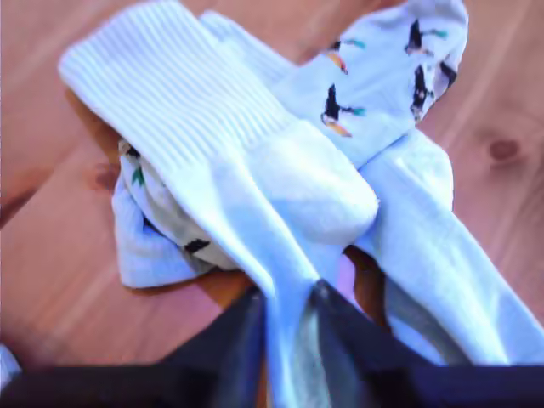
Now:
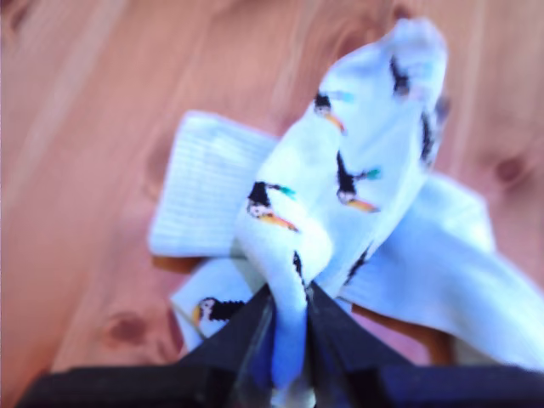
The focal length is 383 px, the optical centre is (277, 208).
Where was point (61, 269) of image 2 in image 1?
[73, 115]
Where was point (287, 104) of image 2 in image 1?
[314, 38]
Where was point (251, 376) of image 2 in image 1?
on the gripper
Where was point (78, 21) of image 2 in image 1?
out of view
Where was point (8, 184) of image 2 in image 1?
[53, 36]
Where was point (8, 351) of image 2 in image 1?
[6, 166]
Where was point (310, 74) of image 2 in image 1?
[344, 19]
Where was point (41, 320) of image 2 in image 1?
[42, 149]
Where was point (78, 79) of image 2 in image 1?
out of view
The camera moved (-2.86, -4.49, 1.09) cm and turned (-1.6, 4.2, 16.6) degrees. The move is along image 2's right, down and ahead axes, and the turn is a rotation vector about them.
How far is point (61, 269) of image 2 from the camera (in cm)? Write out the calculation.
Same point in image 1: (73, 115)
Lens distortion: small
With the camera's turn undone = (73, 115) rotated by (1.6, -4.2, -16.6) degrees = (14, 169)
Disparity in y = 169 − 269 = -100 px
Pixels from centre = 169 − 208 = -39 px
Depth = (focal length × move down − pixels from centre × move ahead) / disparity = (383 × (-4.49) − (-39) × 1.09) / (-100) = (-1719.67 − (-42.51)) / (-100) = -1677.16 / (-100) = 16.8 cm
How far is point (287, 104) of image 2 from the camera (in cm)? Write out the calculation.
Same point in image 1: (314, 38)
Lens distortion: small
With the camera's turn undone = (314, 38) rotated by (1.6, -4.2, -16.6) degrees = (234, 26)
Disparity in y = 26 − 104 = -78 px
Pixels from centre = 26 − 208 = -182 px
Depth = (focal length × move down − pixels from centre × move ahead) / disparity = (383 × (-4.49) − (-182) × 1.09) / (-78) = (-1719.67 − (-198.38)) / (-78) = -1521.29 / (-78) = 19.5 cm
